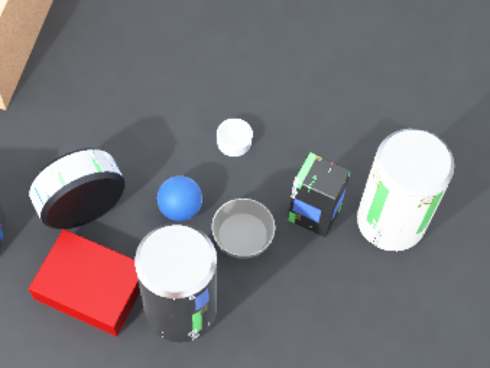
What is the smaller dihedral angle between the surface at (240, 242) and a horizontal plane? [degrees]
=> 0°
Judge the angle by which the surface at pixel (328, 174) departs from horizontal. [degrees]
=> 0°
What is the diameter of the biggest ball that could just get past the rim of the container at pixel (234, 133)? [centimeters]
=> 3.1 centimeters
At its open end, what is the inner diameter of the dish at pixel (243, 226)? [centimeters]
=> 5.7 centimeters
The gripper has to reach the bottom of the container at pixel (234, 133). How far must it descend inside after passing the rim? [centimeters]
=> 1.2 centimeters
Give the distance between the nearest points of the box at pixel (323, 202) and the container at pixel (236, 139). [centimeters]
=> 7.0 centimeters
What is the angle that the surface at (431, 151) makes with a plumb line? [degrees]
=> 90°
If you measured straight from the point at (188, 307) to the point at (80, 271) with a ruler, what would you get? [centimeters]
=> 13.3 centimeters
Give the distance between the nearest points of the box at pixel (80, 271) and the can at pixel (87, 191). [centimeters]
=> 0.6 centimeters
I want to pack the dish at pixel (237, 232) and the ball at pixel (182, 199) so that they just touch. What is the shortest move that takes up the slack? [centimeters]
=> 1.6 centimeters
